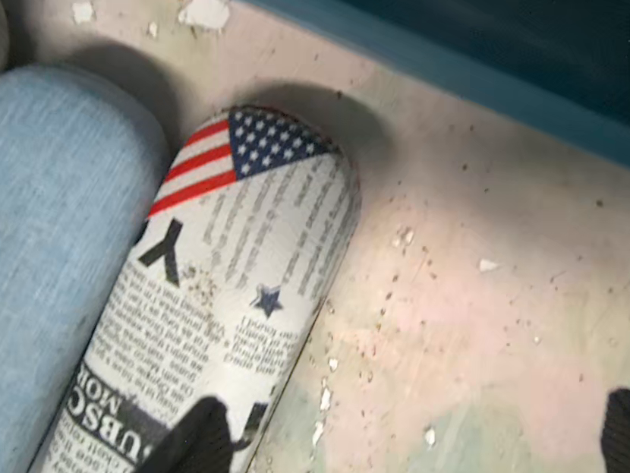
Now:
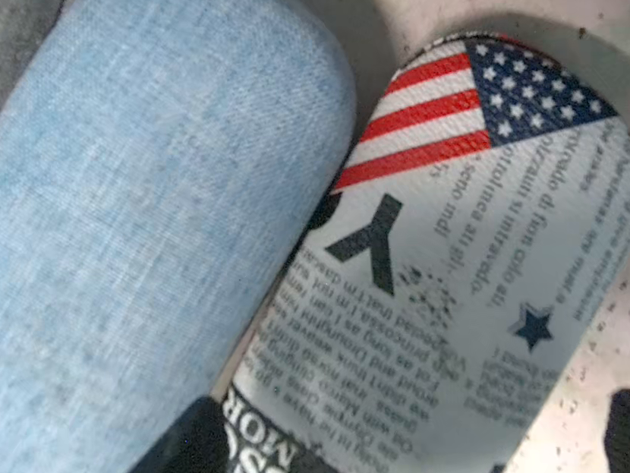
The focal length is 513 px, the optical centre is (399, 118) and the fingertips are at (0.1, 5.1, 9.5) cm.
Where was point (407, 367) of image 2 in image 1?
[188, 336]
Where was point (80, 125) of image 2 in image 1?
out of view
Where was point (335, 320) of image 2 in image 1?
[143, 307]
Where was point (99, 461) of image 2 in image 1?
out of view
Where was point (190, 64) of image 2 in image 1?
[33, 142]
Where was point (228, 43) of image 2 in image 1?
[58, 127]
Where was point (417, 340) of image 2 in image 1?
[194, 316]
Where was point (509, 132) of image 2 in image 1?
[248, 170]
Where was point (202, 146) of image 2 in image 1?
[41, 194]
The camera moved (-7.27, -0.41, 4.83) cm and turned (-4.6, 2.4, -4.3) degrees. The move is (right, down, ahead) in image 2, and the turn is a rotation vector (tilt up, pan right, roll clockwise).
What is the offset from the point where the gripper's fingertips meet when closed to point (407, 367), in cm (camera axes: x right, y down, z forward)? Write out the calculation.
In image 1: (188, 336)
Lens distortion: small
Without the rotation = (188, 336) rotated by (4.6, -2.4, 4.3) degrees = (155, 276)
Disparity in x = 155 - 407 = -252 px
Pixels from centre = 155 - 399 = -244 px
Depth = (focal length · move right - pixels from centre · move ahead) / disparity = (513 · (-7.27) - (-244) · 4.83) / (-252) = (-3729.51 - (-1178.52)) / (-252) = -2550.99 / (-252) = 10.1 cm
Right of the camera ≈ 0.1 cm
Down from the camera ≈ 4.6 cm
Offset = (right, down, depth) - fingertips = (0.1, 4.6, 10.1) - (0.1, 5.1, 9.5) = (0.0, -0.5, 0.6) cm
Between the fingers? maybe
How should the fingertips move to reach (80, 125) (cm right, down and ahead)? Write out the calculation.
In image 1: out of view, so can't triangulate
Depth by eye ≈ 9.3 cm
Right of the camera = (x - centre x) · depth / focal length = (80 - 399) · 9.3 / 513 = -5.8 cm
Down from the camera = (y - centre y) · depth / focal length = (125 - 118) · 9.3 / 513 = 0.1 cm
Offset = (right, down, depth) - fingertips = (-5.8, 0.1, 9.3) - (0.1, 5.1, 9.5) = (-5.9, -5.0, -0.2) cm
Between the fingers? no
